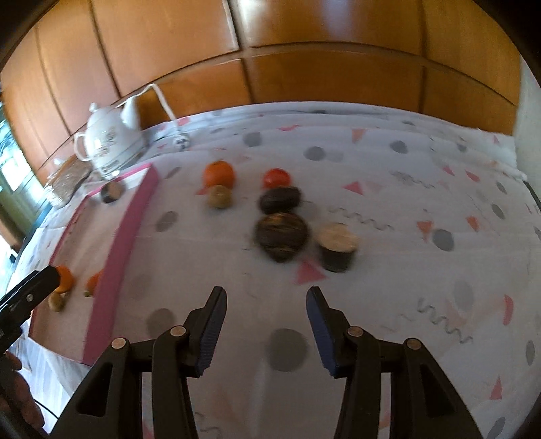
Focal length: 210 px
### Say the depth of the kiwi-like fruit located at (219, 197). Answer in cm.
21.0 cm

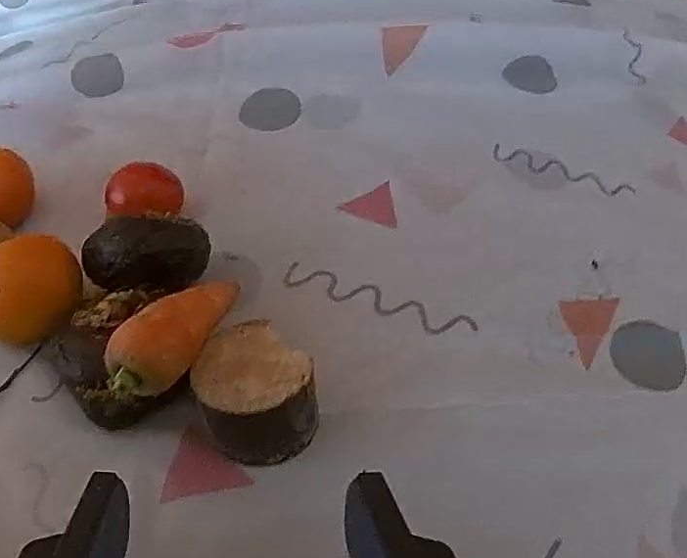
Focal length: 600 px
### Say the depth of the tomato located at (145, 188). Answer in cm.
21.4 cm

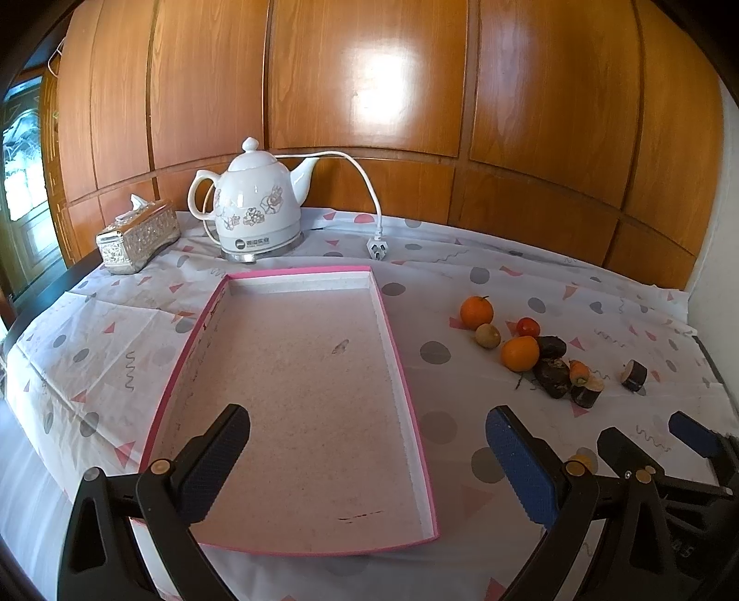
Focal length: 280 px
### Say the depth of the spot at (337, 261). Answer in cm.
37.4 cm

